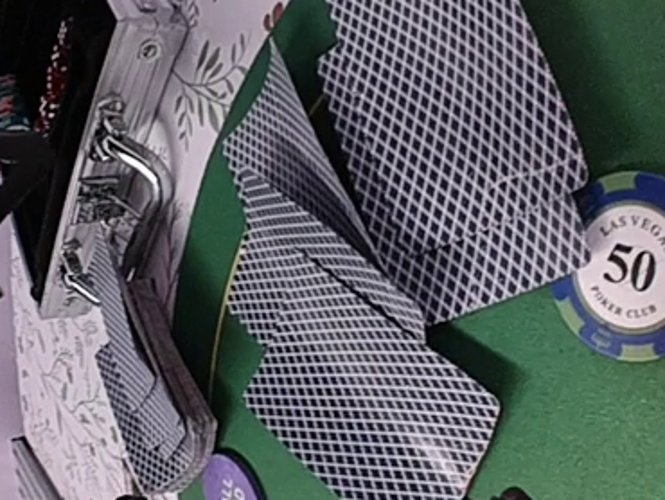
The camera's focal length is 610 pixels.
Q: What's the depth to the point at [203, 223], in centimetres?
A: ~24.4 centimetres
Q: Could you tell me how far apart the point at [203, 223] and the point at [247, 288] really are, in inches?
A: ~1.6 inches
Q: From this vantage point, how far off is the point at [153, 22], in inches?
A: ~9.2 inches
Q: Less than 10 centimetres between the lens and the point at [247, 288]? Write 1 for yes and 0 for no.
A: 0
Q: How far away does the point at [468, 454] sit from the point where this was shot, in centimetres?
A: ~15.1 centimetres
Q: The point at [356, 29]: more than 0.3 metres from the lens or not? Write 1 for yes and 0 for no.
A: 0
